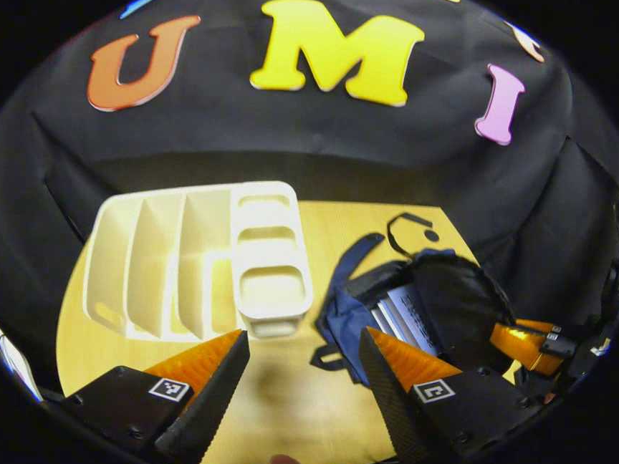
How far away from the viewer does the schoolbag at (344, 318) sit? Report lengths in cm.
about 34.8 centimetres
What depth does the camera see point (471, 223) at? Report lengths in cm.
about 59.1 centimetres
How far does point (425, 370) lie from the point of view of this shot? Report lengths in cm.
about 8.0 centimetres
